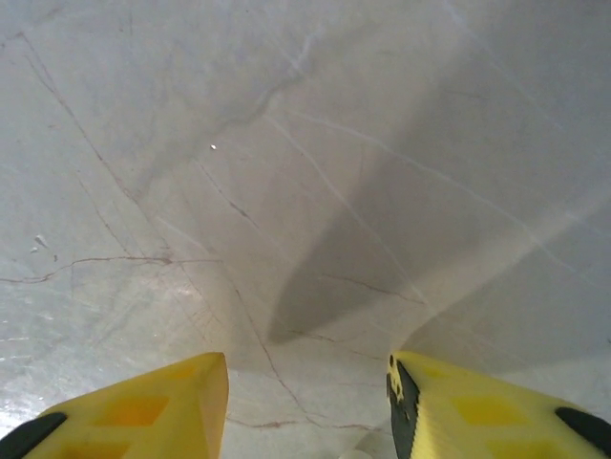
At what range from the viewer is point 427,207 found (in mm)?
79

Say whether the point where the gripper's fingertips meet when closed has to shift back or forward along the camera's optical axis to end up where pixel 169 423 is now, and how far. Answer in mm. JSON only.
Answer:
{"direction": "back", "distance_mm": 32}

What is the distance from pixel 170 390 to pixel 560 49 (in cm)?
9.5

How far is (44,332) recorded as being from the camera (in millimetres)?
105

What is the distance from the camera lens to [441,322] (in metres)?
0.086

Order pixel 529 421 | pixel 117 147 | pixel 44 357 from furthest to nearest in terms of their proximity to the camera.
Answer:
pixel 44 357 > pixel 117 147 > pixel 529 421

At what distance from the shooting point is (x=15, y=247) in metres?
0.098

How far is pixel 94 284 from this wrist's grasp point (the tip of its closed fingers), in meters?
0.059

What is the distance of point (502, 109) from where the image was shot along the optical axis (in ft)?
0.234

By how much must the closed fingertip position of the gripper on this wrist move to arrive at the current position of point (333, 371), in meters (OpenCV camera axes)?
(0.007, 0.001, 0.002)

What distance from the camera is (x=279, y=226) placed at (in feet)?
0.279

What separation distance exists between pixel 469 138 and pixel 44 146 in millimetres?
95

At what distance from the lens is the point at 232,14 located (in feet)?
0.240

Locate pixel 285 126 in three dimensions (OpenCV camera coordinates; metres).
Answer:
(-0.003, -0.022, 0.078)

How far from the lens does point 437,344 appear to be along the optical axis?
88 millimetres

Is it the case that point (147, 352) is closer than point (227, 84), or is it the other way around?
point (227, 84)

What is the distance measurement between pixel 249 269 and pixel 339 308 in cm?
2.3

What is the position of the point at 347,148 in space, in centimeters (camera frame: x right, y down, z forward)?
(1.0, -1.7, 7.8)

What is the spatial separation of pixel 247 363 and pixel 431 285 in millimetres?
51

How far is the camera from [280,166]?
81 mm

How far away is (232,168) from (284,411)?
6.6cm

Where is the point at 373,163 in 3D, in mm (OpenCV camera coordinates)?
(15, -14, 78)

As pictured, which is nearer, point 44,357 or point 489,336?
point 489,336

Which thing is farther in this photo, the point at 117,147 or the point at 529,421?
the point at 117,147

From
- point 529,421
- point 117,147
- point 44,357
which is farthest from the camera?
point 44,357

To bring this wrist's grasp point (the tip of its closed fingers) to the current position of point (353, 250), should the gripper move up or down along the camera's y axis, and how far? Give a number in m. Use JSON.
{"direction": "up", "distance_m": 0.031}
